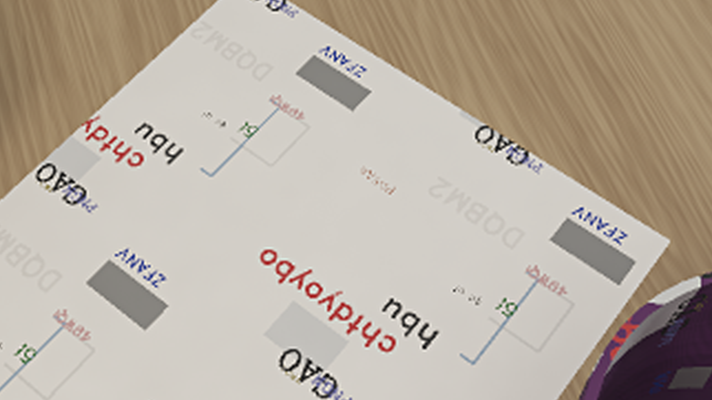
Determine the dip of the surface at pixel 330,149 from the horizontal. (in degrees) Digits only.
0
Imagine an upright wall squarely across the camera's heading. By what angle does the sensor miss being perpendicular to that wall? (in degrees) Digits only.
30
